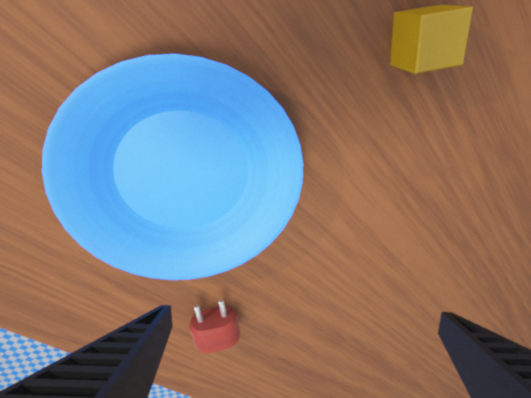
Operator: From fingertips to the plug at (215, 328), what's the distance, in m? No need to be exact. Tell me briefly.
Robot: That's about 0.18 meters.
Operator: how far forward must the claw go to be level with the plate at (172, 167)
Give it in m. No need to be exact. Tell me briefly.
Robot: 0.11 meters forward.
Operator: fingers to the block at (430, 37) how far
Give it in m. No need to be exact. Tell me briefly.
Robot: Something like 0.16 meters.
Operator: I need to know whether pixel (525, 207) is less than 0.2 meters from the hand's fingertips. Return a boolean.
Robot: false
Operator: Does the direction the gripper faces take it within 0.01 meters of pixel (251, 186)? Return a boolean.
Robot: false
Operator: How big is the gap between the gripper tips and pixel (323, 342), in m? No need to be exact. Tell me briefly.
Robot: 0.26 meters.
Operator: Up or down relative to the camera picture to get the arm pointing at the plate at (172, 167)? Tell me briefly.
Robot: Up, as the camera sees it.
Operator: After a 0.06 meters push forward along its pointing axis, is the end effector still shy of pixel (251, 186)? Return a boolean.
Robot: true
